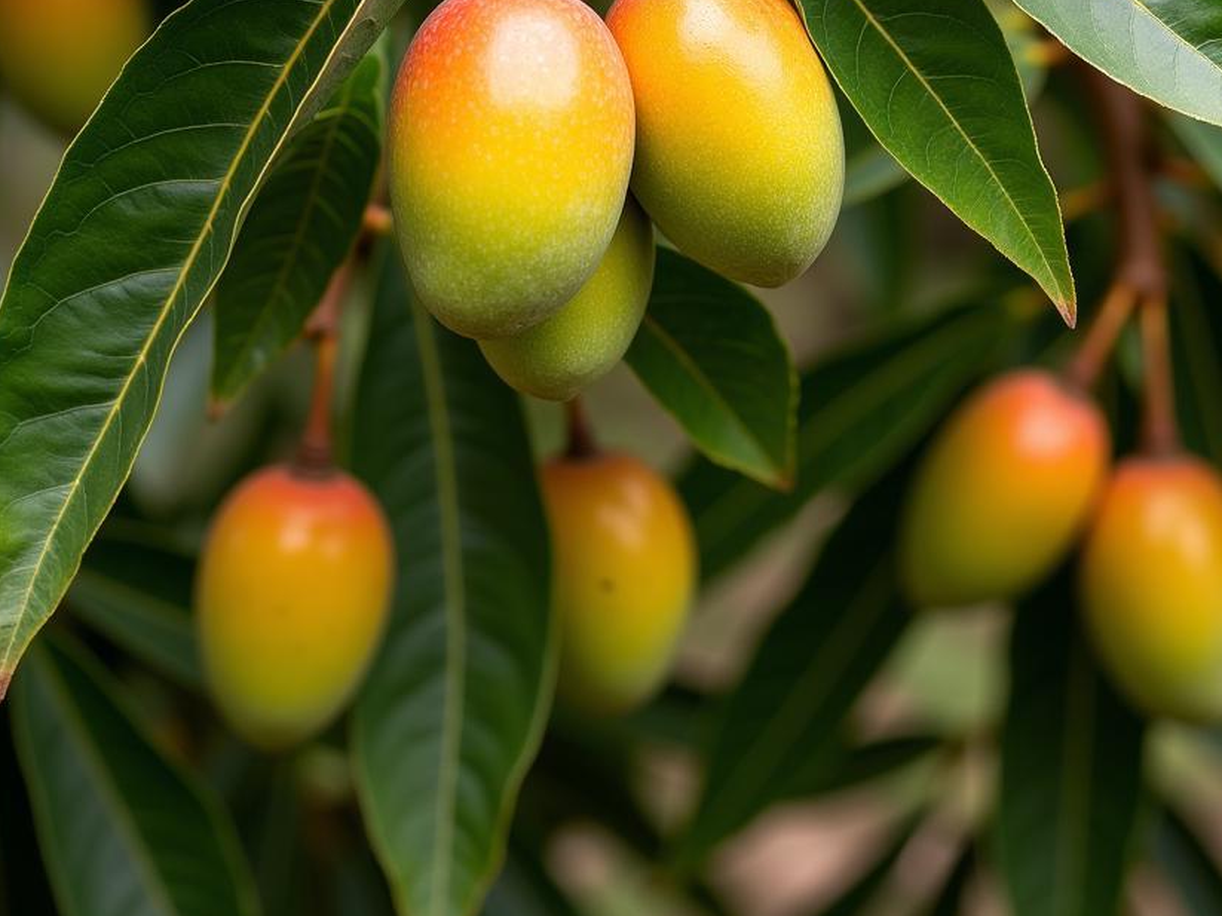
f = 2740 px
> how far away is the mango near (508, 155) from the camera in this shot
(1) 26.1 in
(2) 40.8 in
1
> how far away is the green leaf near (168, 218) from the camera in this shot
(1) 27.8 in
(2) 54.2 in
1
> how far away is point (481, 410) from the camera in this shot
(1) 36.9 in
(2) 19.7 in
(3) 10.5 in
1
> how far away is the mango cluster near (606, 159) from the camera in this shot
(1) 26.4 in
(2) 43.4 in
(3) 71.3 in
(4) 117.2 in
1
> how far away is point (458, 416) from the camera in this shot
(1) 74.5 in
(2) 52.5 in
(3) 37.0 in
3
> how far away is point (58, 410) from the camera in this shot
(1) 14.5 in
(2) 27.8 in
2
